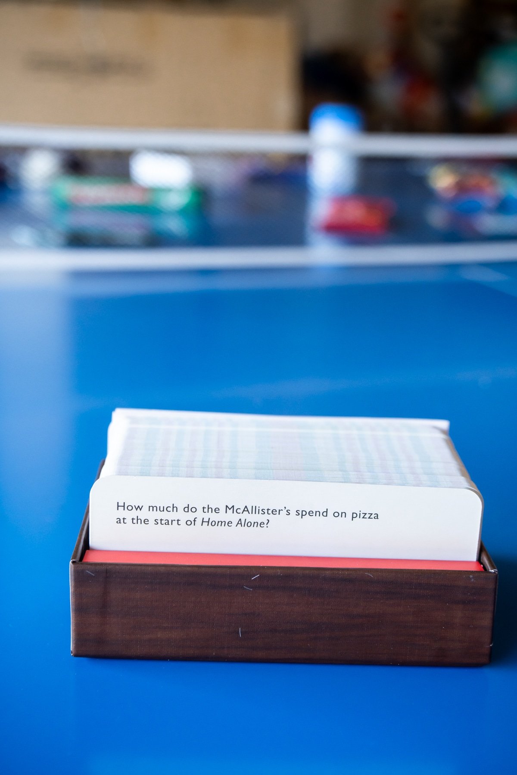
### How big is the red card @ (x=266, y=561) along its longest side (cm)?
9.1 cm

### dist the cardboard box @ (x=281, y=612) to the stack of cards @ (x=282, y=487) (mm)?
29 mm

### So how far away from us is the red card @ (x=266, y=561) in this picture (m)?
0.301 m

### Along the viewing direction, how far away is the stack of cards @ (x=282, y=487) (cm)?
29.6 cm

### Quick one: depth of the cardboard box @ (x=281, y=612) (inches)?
11.8 in

